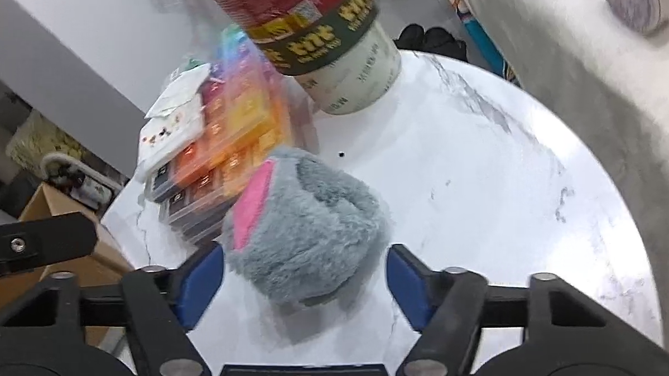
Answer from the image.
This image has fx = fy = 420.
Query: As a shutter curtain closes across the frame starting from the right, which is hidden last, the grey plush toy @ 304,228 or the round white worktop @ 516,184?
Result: The grey plush toy.
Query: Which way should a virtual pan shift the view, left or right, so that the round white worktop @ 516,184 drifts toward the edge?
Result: Left.
